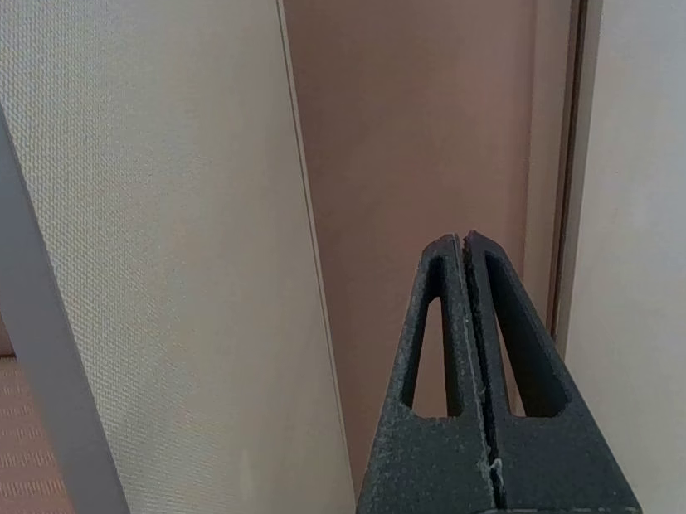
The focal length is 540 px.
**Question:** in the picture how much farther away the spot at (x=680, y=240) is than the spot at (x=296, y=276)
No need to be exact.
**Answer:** 4 inches

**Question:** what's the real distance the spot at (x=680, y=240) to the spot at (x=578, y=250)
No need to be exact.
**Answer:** 4 inches

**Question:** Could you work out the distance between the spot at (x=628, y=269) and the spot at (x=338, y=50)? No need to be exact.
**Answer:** 16 inches

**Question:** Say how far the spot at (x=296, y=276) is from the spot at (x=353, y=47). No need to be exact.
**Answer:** 9 inches

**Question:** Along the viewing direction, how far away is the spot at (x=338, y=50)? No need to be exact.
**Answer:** 21 inches

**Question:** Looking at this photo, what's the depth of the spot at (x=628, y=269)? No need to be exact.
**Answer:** 23 inches

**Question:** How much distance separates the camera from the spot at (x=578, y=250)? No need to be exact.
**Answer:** 23 inches

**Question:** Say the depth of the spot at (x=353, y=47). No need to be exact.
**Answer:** 21 inches

